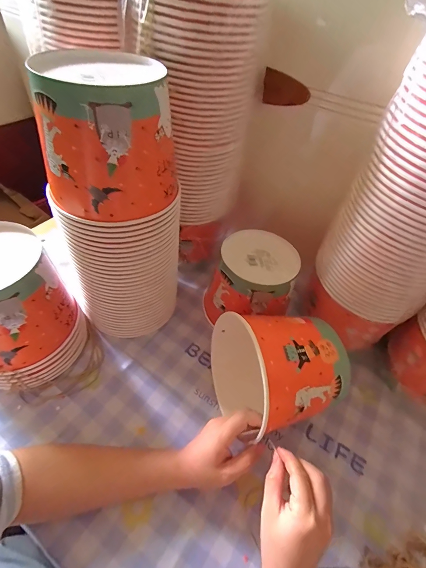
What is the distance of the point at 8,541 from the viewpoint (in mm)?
451

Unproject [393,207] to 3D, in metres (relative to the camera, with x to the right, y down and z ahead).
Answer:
(0.193, -0.082, 0.319)

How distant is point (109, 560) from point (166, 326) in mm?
304

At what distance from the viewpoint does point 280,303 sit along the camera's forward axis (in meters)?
0.486

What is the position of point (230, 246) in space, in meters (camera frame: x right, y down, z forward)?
(0.028, -0.062, 0.494)

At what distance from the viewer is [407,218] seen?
31.5 centimetres

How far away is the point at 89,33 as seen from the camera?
0.368 metres

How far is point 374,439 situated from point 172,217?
452 millimetres

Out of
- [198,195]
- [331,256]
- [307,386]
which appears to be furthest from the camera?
[198,195]

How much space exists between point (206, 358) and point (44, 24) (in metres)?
0.534

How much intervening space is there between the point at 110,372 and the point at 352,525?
0.382 m

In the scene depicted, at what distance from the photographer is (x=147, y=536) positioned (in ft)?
1.158

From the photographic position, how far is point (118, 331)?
50.2 cm

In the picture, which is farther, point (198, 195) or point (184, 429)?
point (198, 195)

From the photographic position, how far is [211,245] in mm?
596

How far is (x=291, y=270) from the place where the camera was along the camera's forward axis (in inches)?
18.60

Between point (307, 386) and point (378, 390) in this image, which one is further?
point (378, 390)

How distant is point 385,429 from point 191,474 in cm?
30.8

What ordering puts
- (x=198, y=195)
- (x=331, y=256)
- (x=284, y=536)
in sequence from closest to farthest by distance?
1. (x=284, y=536)
2. (x=331, y=256)
3. (x=198, y=195)

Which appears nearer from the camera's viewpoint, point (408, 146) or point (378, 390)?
point (408, 146)

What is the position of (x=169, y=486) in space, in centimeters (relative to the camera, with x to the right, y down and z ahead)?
(-5.1, 23.5, 35.5)

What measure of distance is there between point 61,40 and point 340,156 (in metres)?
0.516

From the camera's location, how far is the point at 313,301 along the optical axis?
0.495m
